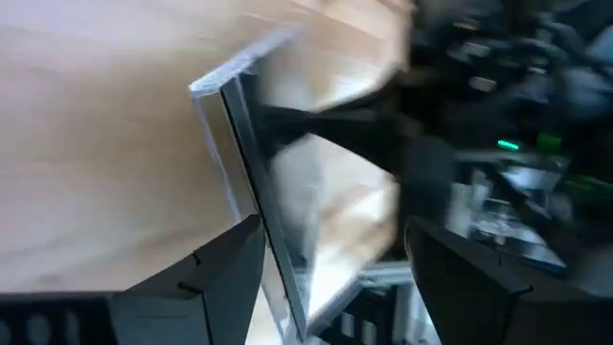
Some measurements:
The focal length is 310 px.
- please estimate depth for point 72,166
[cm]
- 12 cm
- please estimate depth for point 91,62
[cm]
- 12 cm
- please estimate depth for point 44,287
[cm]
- 12 cm
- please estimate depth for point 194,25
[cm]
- 15 cm
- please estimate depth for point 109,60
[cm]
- 13 cm
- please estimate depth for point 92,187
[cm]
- 13 cm
